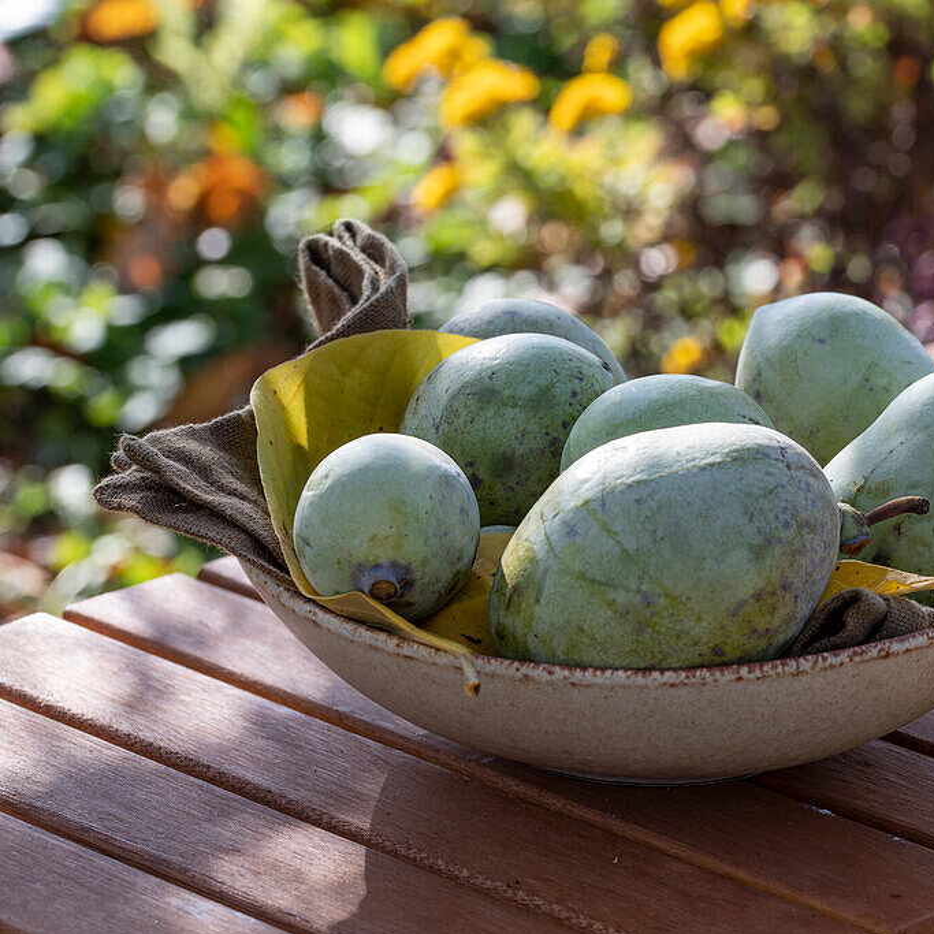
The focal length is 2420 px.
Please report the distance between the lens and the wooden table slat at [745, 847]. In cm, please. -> 84.7 cm.
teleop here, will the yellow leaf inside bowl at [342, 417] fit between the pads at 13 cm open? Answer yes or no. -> Yes.
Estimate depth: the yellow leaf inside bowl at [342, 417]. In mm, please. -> 932 mm.
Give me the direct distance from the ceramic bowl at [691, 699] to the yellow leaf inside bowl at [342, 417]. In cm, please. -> 22.3 cm.
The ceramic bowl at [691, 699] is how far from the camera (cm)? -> 78.5 cm.
